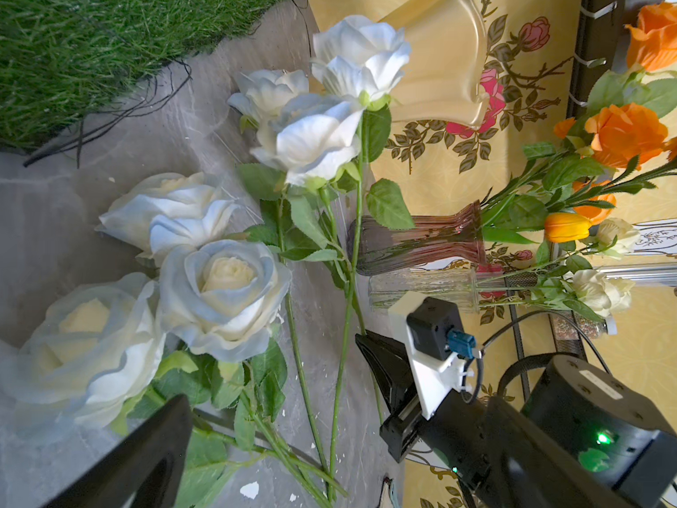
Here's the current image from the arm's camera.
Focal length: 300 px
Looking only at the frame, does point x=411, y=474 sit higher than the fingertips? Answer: No.
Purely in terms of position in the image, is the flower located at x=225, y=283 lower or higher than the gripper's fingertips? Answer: Higher.
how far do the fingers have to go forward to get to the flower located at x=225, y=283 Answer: Approx. 7.9cm.
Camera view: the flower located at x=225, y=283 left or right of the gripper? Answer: Left.
